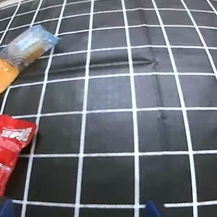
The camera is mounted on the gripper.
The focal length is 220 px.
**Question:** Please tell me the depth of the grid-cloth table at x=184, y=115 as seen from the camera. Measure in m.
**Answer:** Around 0.212 metres.

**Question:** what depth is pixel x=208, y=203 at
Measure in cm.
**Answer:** Roughly 16.2 centimetres.

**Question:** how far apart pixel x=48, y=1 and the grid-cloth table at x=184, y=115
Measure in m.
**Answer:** 0.336 metres or so.

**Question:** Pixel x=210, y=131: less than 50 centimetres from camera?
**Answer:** yes

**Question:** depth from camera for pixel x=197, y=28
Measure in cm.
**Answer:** It's 28.7 centimetres away.

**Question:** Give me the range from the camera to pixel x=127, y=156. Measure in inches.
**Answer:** 7.7 inches.

